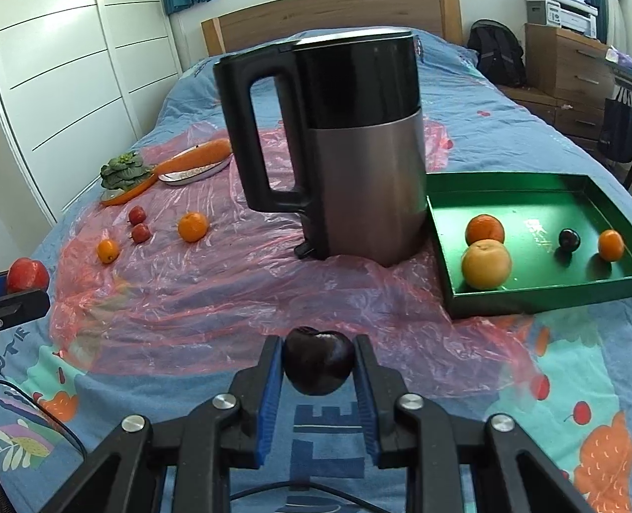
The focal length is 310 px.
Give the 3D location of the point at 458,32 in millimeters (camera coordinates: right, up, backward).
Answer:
(819, 1308, -1276)

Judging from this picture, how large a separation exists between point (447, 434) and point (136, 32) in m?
2.088

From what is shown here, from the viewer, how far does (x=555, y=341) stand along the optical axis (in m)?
0.207

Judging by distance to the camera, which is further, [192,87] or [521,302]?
[192,87]

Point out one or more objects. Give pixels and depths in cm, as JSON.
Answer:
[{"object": "dark plum", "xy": [319, 359], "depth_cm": 10.8}]

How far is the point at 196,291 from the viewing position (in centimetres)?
33.3

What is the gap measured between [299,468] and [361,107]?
0.282 meters

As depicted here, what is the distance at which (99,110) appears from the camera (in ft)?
3.557

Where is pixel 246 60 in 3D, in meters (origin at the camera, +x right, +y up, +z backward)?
(-0.052, 0.147, -0.192)

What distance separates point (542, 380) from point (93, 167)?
161.8cm

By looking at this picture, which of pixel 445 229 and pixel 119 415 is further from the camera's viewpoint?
pixel 445 229

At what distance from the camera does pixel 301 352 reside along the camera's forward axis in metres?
0.111

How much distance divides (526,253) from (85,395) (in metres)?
0.522

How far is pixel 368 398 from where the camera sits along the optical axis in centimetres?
8.3

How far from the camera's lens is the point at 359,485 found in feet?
0.562

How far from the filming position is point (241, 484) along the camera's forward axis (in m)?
0.181

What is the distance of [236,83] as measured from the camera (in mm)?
200

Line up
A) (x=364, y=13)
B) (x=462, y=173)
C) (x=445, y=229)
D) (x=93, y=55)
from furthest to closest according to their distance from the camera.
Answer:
(x=364, y=13), (x=93, y=55), (x=462, y=173), (x=445, y=229)
